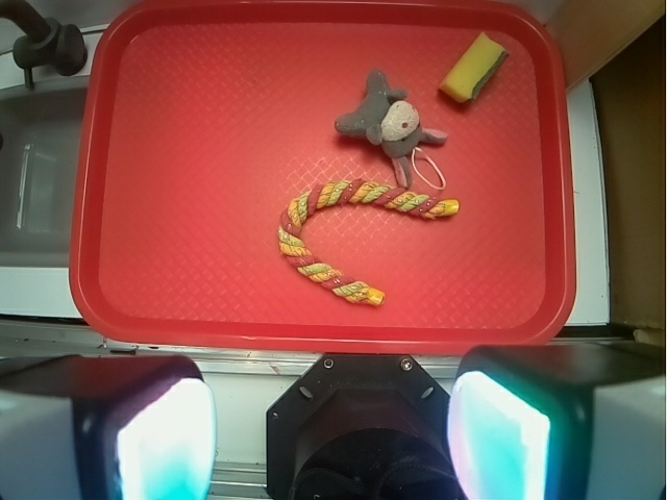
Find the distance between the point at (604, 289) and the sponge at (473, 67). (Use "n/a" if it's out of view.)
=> Taking depth into account, the point at (604, 289) and the sponge at (473, 67) are 23.2 cm apart.
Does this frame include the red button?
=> No.
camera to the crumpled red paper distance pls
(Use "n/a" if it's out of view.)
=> n/a
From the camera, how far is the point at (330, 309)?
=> Looking through the camera, the point at (330, 309) is about 29.2 cm away.
